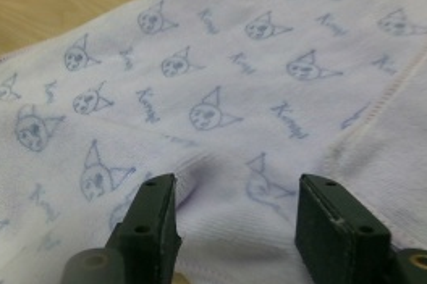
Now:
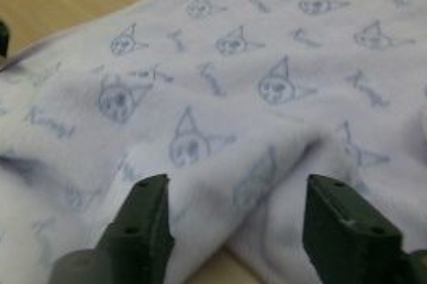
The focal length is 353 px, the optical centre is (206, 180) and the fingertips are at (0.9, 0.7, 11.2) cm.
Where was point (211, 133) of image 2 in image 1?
[113, 165]
